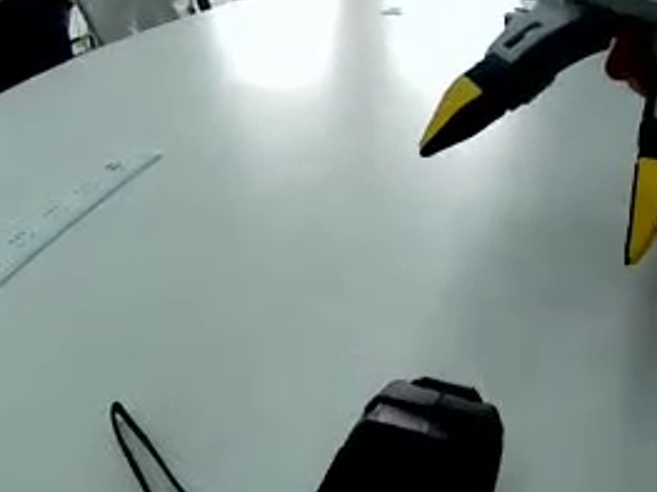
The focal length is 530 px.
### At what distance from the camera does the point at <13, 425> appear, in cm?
23.3 cm

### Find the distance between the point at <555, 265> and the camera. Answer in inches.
12.9 in

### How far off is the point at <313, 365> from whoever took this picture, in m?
0.265 m

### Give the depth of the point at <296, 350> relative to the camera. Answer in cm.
27.3 cm

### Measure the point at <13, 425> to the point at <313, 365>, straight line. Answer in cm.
16.7 cm

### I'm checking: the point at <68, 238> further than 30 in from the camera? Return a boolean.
False

